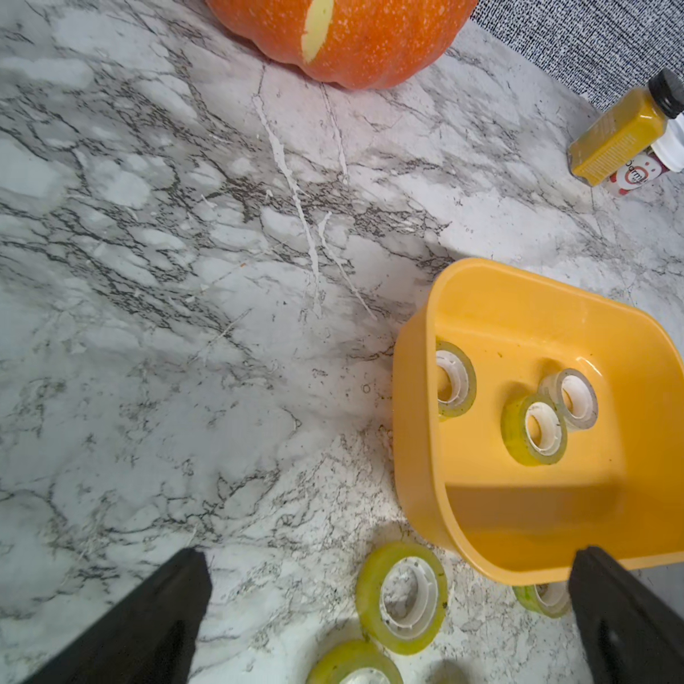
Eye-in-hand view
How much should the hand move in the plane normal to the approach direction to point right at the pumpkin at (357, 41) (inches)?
It's 0.6 inches to the left and 5.4 inches up in the gripper's frame.
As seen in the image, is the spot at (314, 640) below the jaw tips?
Yes.
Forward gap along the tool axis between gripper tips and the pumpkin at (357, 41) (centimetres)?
About 21.8 centimetres, forward only.
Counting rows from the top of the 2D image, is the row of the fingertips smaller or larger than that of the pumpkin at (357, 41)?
The row number is larger for the fingertips.
